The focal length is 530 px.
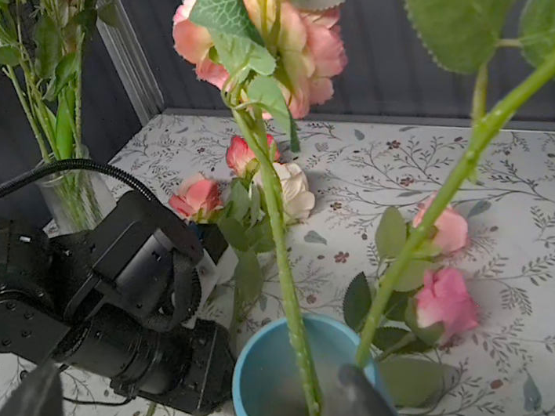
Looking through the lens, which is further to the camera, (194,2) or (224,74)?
(224,74)

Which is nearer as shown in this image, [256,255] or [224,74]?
[224,74]

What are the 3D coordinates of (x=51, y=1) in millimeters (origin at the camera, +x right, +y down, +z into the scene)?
(-229, -194, 480)

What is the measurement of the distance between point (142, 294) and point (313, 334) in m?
0.14

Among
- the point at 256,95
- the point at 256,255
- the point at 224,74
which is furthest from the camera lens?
the point at 256,255

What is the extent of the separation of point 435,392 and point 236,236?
0.881 feet

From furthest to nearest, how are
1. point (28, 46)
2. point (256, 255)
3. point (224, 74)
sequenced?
point (256, 255) → point (28, 46) → point (224, 74)

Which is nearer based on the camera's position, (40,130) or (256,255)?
(40,130)

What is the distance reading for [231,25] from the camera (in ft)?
0.66

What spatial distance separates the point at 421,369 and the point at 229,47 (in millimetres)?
381

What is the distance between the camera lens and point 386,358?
0.53 metres

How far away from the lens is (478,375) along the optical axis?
0.50 meters

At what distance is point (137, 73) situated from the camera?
3.317 feet

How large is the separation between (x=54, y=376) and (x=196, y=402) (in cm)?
37.4

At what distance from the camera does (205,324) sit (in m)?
0.46

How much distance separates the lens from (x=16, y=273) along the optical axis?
33.5cm

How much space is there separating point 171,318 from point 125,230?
2.95 inches

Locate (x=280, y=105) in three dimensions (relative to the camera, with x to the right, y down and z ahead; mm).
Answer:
(0, -39, 208)

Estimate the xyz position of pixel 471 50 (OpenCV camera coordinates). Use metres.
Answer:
(0.054, -0.043, 0.155)

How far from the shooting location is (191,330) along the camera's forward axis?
1.523ft

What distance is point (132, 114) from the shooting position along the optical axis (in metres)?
1.05

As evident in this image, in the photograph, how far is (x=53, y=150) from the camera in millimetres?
566

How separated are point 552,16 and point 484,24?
1.8 centimetres
